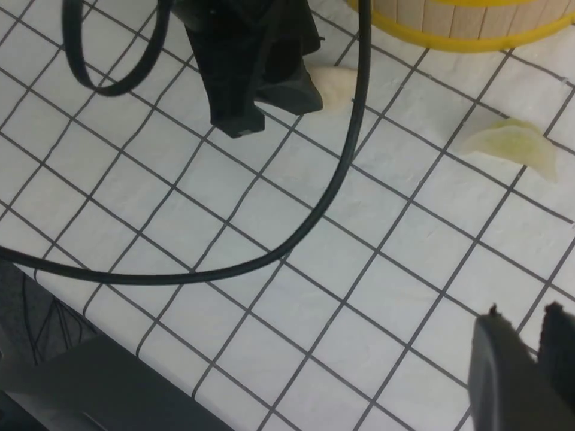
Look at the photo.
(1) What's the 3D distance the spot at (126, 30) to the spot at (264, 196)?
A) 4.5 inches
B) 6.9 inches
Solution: B
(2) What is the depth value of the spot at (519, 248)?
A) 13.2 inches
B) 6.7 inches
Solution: A
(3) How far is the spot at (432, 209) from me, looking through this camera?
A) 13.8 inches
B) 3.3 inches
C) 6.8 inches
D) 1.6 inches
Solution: A
